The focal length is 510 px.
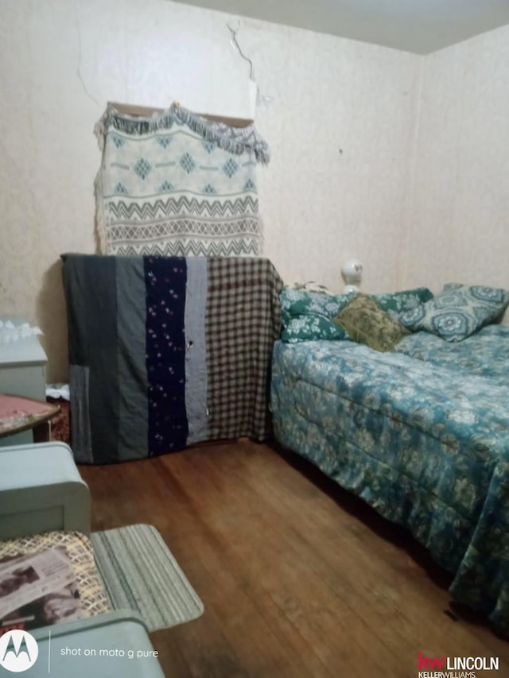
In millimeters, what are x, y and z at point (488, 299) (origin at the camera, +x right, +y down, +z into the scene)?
(1402, -238, 3053)

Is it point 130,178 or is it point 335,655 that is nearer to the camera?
point 335,655

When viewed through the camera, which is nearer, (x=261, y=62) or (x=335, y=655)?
(x=335, y=655)

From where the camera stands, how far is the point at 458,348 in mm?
2871

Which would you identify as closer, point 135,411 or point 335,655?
point 335,655

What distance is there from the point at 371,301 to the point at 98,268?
169 centimetres

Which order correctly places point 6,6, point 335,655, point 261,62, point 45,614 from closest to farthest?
point 45,614
point 335,655
point 6,6
point 261,62

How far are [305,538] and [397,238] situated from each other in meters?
2.42

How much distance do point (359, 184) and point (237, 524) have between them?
8.02 ft

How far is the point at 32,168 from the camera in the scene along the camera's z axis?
267 cm

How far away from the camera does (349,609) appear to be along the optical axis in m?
1.75

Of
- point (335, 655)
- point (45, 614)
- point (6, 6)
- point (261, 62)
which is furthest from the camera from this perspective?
point (261, 62)

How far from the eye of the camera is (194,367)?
9.49ft

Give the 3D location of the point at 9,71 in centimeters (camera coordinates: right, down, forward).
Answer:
(-122, -133, 255)

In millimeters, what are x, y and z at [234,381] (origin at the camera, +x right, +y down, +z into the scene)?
(-120, 248, 3006)

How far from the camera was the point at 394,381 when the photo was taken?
2215 mm

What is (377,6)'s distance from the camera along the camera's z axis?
9.10ft

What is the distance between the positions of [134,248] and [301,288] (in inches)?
43.7

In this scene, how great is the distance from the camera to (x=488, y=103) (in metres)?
3.12

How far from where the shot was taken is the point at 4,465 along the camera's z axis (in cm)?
138

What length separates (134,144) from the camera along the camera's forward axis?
281cm

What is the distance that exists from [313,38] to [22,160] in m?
1.92

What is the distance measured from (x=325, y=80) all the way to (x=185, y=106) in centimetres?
98
